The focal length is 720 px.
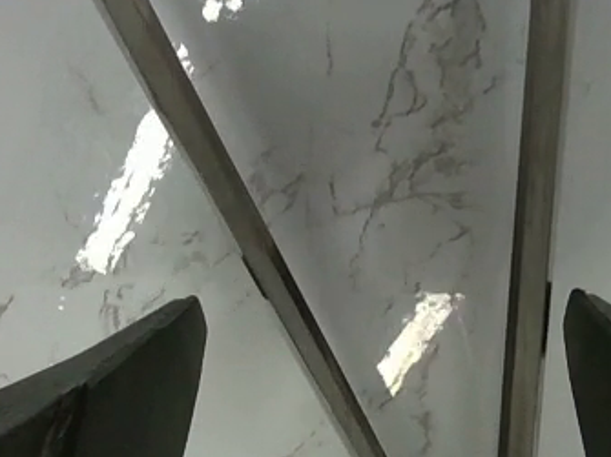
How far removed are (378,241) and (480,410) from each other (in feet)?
0.171

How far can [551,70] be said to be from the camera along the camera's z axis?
14.3 cm

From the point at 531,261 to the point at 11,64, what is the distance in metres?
0.119

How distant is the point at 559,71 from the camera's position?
0.143 meters

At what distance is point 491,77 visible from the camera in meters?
0.145

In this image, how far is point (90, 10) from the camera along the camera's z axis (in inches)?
5.81

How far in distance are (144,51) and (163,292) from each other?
5.4 cm

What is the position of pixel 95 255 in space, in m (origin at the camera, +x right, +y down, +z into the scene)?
(-0.047, 0.006, 0.167)

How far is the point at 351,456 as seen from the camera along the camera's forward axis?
0.595 feet

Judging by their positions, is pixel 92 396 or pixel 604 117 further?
pixel 604 117

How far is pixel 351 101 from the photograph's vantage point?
149 millimetres

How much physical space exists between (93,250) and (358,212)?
0.060 m

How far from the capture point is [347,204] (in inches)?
6.20

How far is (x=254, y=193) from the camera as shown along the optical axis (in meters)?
0.158

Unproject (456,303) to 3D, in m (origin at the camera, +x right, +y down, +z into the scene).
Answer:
(0.035, 0.017, 0.164)

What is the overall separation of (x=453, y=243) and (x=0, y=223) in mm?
100

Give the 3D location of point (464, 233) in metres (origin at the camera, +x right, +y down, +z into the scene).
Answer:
(0.036, 0.001, 0.158)

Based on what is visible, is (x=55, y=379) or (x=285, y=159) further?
(x=285, y=159)

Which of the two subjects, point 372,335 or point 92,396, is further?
point 372,335

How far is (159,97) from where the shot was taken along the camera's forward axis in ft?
0.501

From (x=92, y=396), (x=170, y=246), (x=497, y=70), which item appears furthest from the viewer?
(x=170, y=246)

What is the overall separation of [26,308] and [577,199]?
0.421 feet

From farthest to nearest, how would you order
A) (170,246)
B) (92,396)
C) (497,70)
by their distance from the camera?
1. (170,246)
2. (497,70)
3. (92,396)
